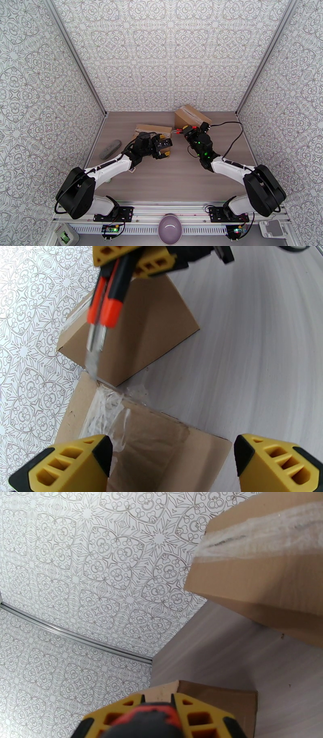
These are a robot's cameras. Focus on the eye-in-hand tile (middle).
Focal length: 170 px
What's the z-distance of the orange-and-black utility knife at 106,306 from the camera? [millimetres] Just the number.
108

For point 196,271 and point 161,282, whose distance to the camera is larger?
point 196,271

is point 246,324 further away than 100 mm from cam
yes

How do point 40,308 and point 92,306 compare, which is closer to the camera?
point 92,306

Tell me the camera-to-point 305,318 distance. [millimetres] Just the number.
224

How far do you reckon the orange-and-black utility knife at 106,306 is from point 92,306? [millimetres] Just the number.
19

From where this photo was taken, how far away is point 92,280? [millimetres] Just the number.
485

